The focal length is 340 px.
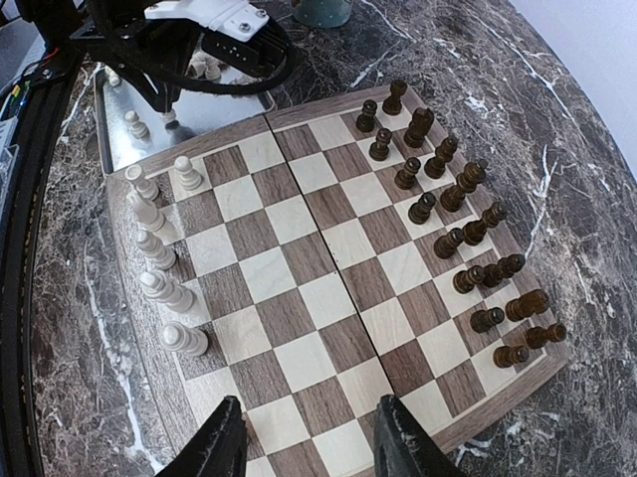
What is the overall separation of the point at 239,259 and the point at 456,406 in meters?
0.175

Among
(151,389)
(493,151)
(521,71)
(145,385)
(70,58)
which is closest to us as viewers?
(151,389)

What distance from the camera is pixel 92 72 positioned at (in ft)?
1.076

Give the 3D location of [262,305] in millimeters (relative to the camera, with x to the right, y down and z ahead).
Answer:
(-30, 42, 212)

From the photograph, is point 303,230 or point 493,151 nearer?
point 303,230

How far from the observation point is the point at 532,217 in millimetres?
276

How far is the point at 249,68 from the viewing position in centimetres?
19.8

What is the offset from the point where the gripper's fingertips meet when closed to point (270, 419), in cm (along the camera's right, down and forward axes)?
(-2.4, 5.7, 9.2)

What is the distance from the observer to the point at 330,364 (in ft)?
0.656

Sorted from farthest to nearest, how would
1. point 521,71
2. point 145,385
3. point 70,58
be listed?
1. point 521,71
2. point 70,58
3. point 145,385

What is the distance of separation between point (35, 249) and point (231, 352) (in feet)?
0.703

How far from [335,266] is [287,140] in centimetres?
10.8

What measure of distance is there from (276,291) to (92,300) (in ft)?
0.499

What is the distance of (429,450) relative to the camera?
62mm

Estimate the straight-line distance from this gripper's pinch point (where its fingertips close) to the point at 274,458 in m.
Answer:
0.117

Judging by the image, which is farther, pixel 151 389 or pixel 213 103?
pixel 213 103

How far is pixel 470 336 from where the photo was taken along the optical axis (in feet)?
0.686

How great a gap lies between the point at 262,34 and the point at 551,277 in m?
0.306

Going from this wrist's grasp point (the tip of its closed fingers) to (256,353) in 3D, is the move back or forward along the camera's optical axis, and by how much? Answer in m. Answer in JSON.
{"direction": "forward", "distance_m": 0.107}

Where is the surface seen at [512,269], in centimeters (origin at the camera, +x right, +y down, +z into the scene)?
(13.1, 2.0, 19.3)

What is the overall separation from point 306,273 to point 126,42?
0.189 meters

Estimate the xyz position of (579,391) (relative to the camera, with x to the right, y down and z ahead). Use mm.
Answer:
(239, 135, 215)

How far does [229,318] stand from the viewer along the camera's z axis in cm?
20.8

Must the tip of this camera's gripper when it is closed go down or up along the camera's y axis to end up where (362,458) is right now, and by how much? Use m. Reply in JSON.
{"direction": "down", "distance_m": 0.082}

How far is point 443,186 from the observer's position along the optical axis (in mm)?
253

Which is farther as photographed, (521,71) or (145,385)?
(521,71)

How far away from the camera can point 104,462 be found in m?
0.183
